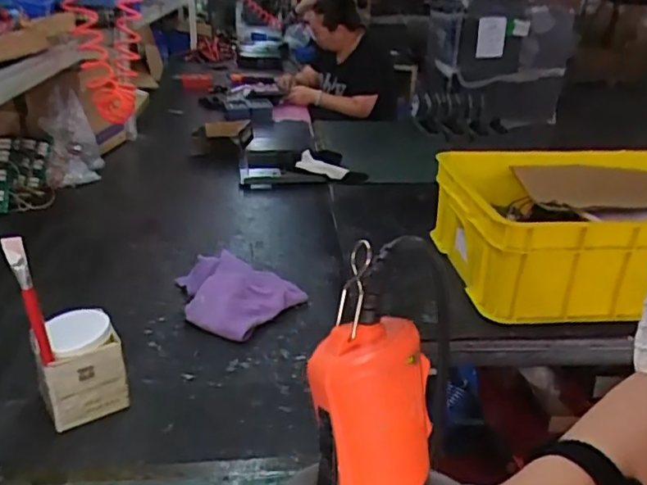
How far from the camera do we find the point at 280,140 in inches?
81.28

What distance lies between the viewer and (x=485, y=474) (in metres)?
1.218

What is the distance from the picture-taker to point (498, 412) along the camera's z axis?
4.660 feet

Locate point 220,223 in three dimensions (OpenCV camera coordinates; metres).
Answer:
(-0.252, -0.047, 1.456)

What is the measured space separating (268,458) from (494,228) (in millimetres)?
503

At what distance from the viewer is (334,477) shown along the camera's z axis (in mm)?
237

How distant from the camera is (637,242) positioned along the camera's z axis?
98.3 centimetres

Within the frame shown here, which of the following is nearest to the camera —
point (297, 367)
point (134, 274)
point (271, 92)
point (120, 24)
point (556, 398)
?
point (297, 367)

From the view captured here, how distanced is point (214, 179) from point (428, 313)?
81.8cm

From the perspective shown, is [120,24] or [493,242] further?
[120,24]

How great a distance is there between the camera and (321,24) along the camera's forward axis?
2.422 metres

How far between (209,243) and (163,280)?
17.2 cm

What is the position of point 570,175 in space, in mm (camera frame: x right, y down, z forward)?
(477, -129, 1167)

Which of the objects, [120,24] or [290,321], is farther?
[120,24]

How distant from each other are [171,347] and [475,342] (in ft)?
1.678

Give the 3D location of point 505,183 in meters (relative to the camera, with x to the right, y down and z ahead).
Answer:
(0.390, -0.128, 1.292)

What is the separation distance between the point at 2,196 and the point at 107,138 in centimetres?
57.1

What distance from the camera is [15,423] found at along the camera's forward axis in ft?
2.711

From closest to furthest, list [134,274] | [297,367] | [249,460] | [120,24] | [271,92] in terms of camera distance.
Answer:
[249,460], [297,367], [134,274], [120,24], [271,92]

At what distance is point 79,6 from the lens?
1549 millimetres

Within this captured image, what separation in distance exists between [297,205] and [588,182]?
2.304 ft

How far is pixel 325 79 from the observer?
2845mm

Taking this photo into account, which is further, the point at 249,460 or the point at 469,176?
the point at 469,176
